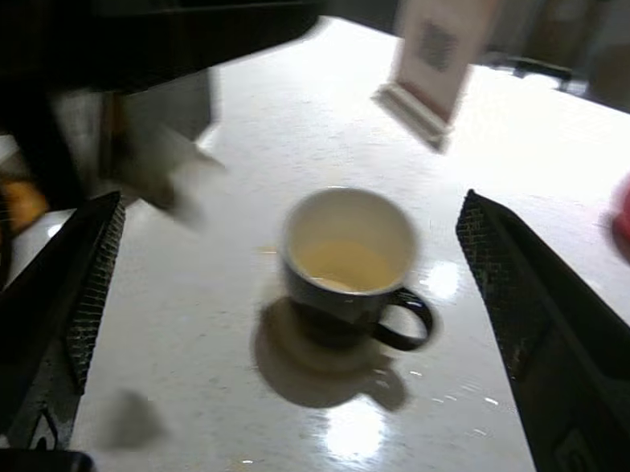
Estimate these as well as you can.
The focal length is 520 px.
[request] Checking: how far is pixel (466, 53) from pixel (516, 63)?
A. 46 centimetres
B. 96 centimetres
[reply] B
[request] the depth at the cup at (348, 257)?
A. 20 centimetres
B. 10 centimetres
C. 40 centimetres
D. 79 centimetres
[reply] C
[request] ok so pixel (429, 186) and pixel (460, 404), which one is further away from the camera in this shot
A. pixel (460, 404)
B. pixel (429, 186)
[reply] B
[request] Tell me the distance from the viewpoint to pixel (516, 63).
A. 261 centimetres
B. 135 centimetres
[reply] B
